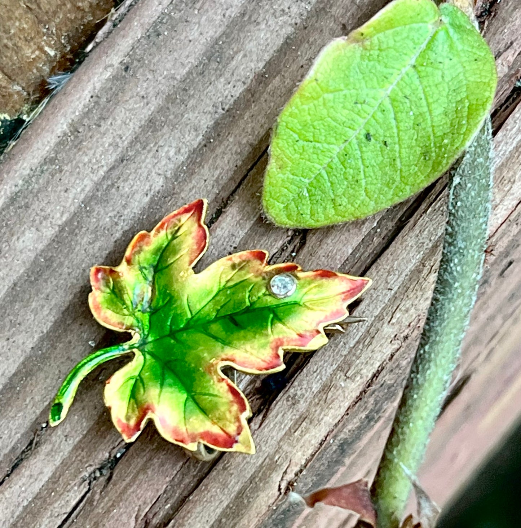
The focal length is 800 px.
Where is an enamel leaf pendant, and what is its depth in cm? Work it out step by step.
Pixel: (200, 331)
Endpoints: (52, 405), (366, 278)
Size in the image = √((366 − 52)² + (405 − 278)²) = 339 px
Real size ≈ 4.0 cm
Depth = focal length × real size / size in the image = 800 × 4.0 / 339 = 9.4 cm
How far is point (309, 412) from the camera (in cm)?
10.2
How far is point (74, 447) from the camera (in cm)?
9.8
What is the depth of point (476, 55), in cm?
9.0
